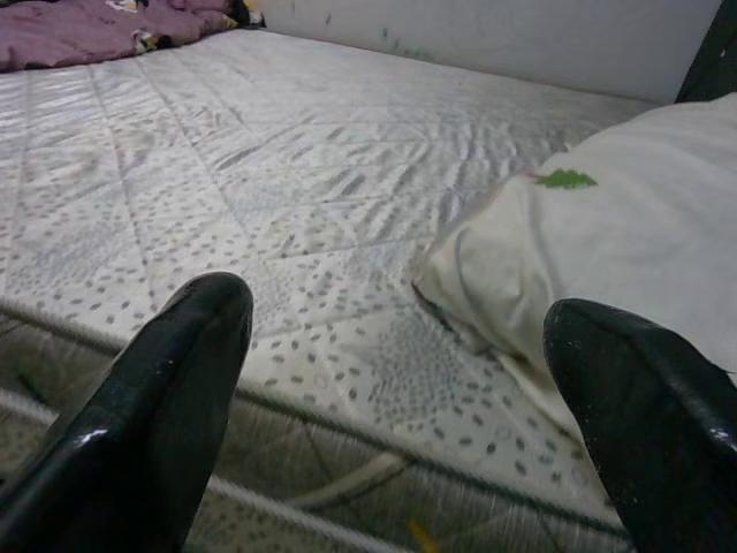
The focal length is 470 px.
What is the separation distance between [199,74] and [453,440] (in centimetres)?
94.3

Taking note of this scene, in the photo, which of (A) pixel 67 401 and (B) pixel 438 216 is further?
(B) pixel 438 216

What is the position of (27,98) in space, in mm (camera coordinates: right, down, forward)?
(-536, -276, 729)

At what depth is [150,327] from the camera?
0.073 meters

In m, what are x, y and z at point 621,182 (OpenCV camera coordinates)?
(0.182, -0.067, 0.335)

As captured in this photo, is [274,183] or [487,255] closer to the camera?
[487,255]

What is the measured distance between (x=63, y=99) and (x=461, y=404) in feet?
2.579

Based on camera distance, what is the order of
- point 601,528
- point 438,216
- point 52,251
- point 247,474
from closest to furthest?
point 601,528
point 247,474
point 52,251
point 438,216

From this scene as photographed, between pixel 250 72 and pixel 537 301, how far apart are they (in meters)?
0.952

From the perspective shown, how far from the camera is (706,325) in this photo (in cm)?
24.6

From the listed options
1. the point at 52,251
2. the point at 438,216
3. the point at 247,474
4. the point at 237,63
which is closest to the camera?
the point at 247,474

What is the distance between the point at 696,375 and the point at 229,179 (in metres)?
0.566

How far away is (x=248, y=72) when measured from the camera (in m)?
1.035

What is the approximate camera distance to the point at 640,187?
32.4 cm

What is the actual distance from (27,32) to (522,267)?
1157 mm

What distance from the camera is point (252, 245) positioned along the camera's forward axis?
0.453 meters

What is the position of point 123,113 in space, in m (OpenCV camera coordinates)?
(-0.382, -0.251, 0.722)

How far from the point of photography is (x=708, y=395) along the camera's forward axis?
62 mm

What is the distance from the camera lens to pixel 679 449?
0.205 ft

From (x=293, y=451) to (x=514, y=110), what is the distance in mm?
985

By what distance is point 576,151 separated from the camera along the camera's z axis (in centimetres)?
40.8

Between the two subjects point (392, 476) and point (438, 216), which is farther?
point (438, 216)

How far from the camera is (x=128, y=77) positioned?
2.937ft
